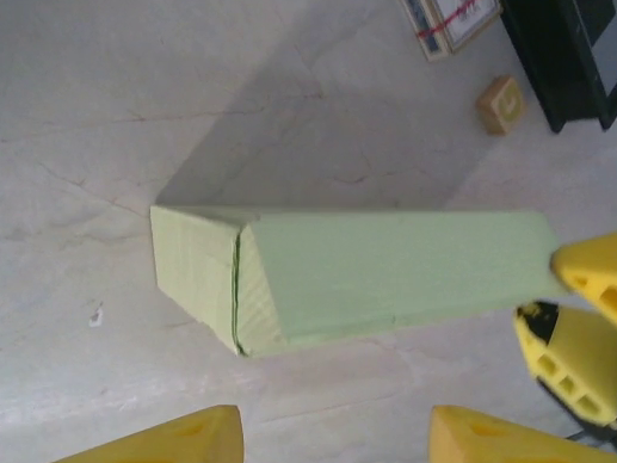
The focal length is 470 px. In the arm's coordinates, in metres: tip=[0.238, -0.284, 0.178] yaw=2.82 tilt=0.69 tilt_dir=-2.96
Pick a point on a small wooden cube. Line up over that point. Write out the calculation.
Small wooden cube: pixel (501, 102)
Where the gripper would land: (136, 291)
Gap right in the picture ≈ 0.238 m
Gap up in the picture ≈ 0.105 m
Picture right, in the arm's axes = (cos(yaw), sin(yaw)) = (cos(2.82), sin(2.82)) = (-0.949, 0.316)
Picture up, in the arm's axes = (-sin(yaw), cos(yaw)) = (-0.316, -0.949)
Move = gap right × picture right + gap up × picture up = 0.238 × (-0.949, 0.316) + 0.105 × (-0.316, -0.949) = (-0.259, -0.024) m
Goal = tip + move = (0.238, -0.284) + (-0.259, -0.024) = (-0.021, -0.308) m
Distance to move = √((-0.259)² + (-0.024)²) = 0.260 m
Lined up before the move (within 0.02 m)? 0.260 ≥ 0.02, so no
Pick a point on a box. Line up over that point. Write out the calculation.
Box: pixel (451, 1)
Where the gripper would land: (136, 291)
Gap right in the picture ≈ 0.179 m
Gap up in the picture ≈ 0.156 m
Picture right, in the arm's axes = (cos(yaw), sin(yaw)) = (cos(2.82), sin(2.82)) = (-0.949, 0.316)
Picture up, in the arm's axes = (-sin(yaw), cos(yaw)) = (-0.316, -0.949)
Move = gap right × picture right + gap up × picture up = 0.179 × (-0.949, 0.316) + 0.156 × (-0.316, -0.949) = (-0.219, -0.091) m
Goal = tip + move = (0.238, -0.284) + (-0.219, -0.091) = (0.019, -0.375) m
Distance to move = √((-0.219)² + (-0.091)²) = 0.237 m
Lined up before the move (within 0.02 m)? 0.237 ≥ 0.02, so no
